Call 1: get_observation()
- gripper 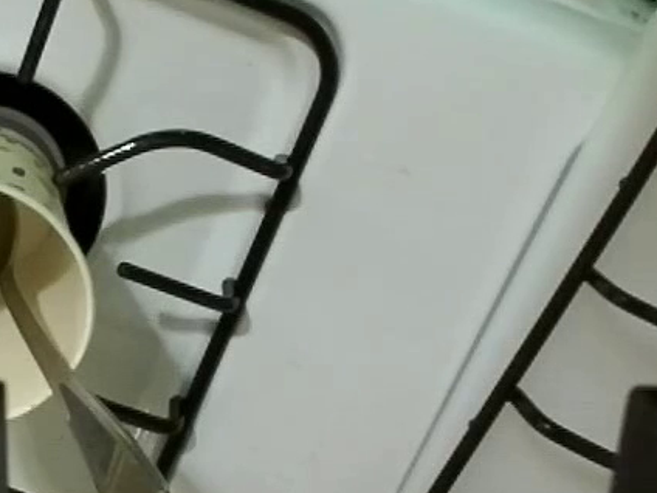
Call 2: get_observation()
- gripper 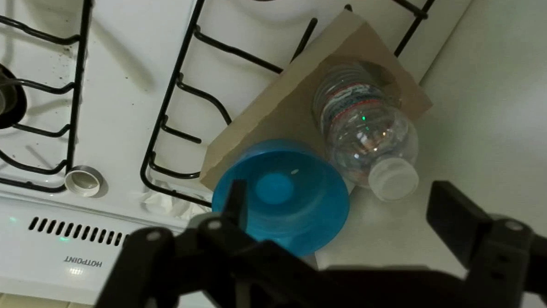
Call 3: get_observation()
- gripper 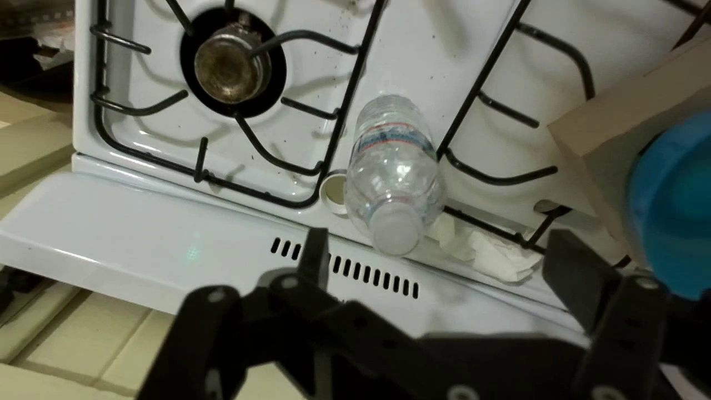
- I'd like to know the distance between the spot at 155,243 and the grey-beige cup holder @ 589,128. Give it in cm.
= 37.2
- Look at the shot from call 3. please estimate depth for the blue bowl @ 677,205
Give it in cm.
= 25.8
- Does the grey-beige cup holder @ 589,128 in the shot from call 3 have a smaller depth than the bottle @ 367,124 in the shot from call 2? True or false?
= false
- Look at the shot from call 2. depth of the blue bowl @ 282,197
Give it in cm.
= 34.5
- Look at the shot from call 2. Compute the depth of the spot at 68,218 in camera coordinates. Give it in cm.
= 47.4
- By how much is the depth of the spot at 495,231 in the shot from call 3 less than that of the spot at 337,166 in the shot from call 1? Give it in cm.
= 6.5
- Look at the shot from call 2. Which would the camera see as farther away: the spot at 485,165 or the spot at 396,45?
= spot at 396,45
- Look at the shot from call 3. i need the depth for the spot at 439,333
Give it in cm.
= 40.6
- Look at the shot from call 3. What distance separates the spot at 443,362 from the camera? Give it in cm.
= 7.6
